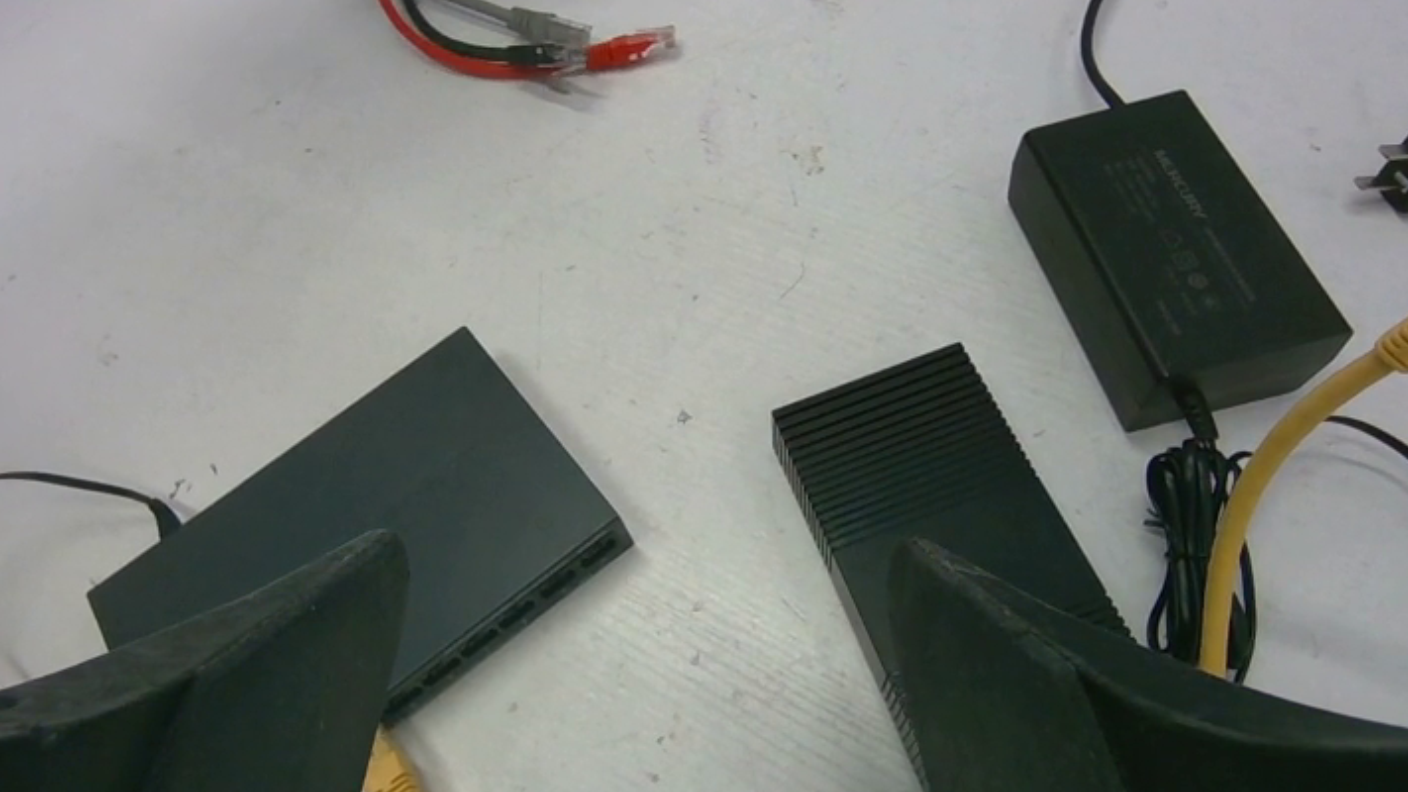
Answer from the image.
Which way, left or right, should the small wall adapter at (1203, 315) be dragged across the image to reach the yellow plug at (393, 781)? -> Left
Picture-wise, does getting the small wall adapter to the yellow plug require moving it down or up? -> Down
